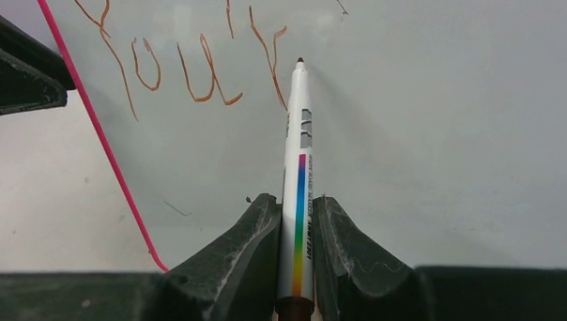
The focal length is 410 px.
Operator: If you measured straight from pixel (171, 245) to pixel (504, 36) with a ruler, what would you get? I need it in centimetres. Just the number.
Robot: 28.3
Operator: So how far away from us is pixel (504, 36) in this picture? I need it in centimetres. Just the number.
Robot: 17.3
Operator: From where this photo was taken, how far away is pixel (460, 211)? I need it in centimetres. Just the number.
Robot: 23.0
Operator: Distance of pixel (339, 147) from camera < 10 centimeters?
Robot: No
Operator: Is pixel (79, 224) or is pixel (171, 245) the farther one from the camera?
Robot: pixel (79, 224)
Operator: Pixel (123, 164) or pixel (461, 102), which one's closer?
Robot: pixel (461, 102)
